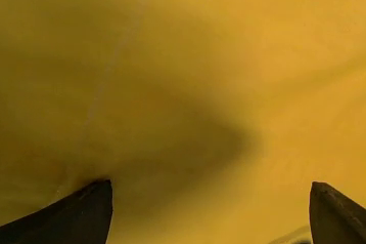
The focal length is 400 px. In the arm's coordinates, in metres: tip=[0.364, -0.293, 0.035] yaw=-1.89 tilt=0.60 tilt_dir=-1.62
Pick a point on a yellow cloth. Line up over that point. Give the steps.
Yellow cloth: at (209, 49)
Where the gripper would land: (183, 162)
Gap right in the picture ~ 0.012 m
Gap up in the picture ~ 0.046 m
Picture right, in the arm's axes = (cos(yaw), sin(yaw)) = (cos(-1.89), sin(-1.89)) = (-0.314, -0.949)
Picture up, in the arm's axes = (-sin(yaw), cos(yaw)) = (0.949, -0.314)
Move = gap right * picture right + gap up * picture up = 0.012 * (-0.314, -0.949) + 0.046 * (0.949, -0.314) = (0.040, -0.026) m
Target = tip + move = (0.364, -0.293) + (0.040, -0.026) = (0.404, -0.319) m
Distance to move = sqrt(0.040**2 + (-0.026)**2) = 0.048 m
Lined up already (within 0.02 m)? 0.048 >= 0.02, so no
